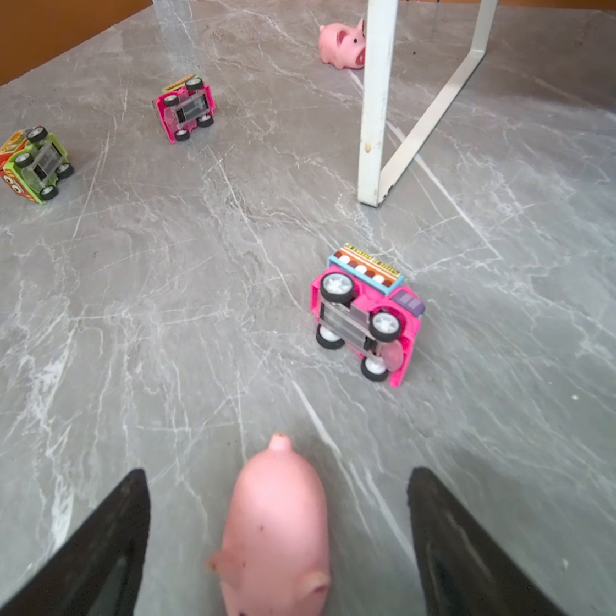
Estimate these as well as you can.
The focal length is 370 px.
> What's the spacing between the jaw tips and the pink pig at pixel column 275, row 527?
The fingertips are 18 millimetres from the pink pig at pixel column 275, row 527.
